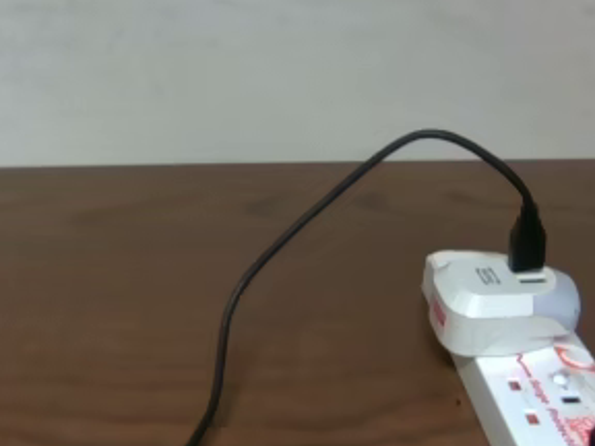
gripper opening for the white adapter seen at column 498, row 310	2.8 in
